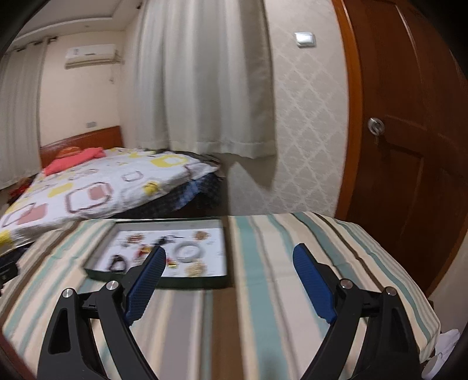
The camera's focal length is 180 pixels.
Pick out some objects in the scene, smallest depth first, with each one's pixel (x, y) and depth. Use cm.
gold jewelry piece: [197, 269]; 35.1 cm
black bracelet: [116, 258]; 36.0 cm
gold jewelry piece: [171, 264]; 36.3 cm
gold jewelry piece: [144, 250]; 40.1 cm
shallow jewelry box: [195, 249]; 40.8 cm
silver bracelet: [177, 248]; 40.9 cm
gold jewelry piece: [136, 238]; 44.4 cm
gold jewelry piece: [199, 236]; 45.7 cm
bed: [132, 183]; 81.9 cm
white curtain: [202, 78]; 83.1 cm

